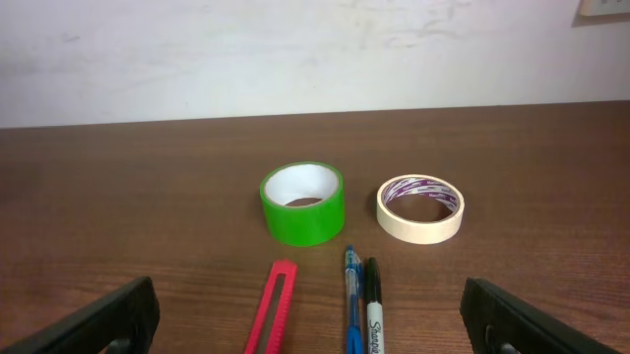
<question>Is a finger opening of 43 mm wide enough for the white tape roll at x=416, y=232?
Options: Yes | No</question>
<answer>No</answer>
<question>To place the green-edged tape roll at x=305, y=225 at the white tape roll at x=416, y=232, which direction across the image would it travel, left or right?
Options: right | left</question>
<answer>right</answer>
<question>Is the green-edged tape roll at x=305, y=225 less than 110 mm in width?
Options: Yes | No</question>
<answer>Yes</answer>
